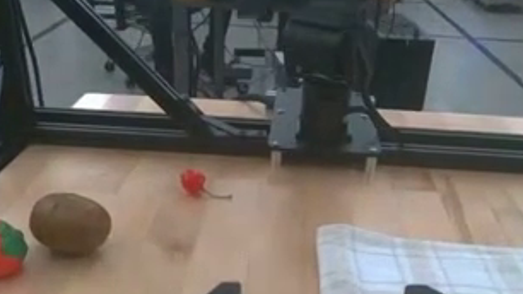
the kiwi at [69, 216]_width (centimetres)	6
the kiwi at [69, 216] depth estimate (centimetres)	44
